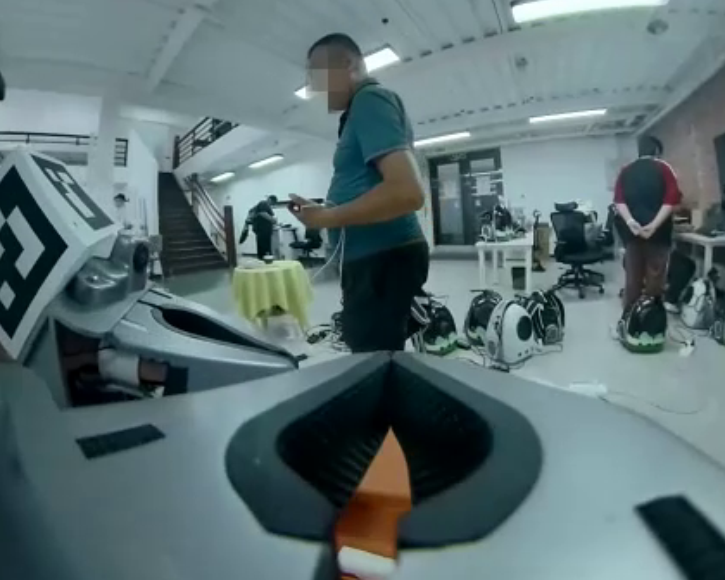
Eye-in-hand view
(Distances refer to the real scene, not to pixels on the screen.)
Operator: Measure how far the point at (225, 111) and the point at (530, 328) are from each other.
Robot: 443.7 centimeters
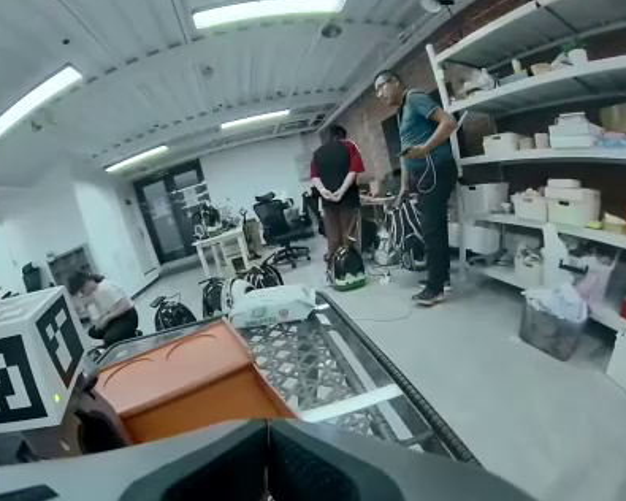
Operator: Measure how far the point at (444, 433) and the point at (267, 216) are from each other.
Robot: 377.8 centimeters
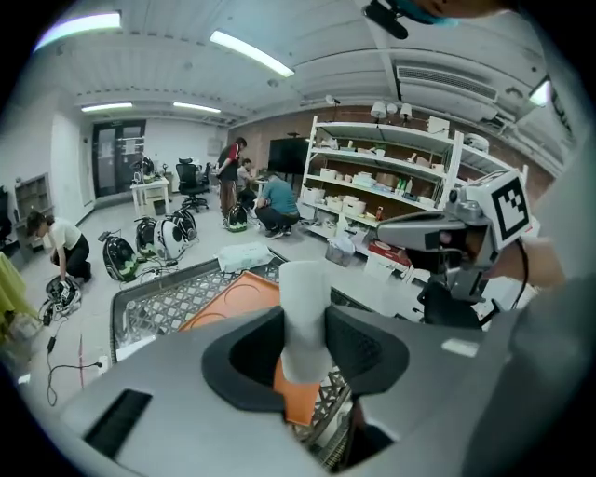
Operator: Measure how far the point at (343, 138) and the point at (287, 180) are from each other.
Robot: 141.6 centimeters
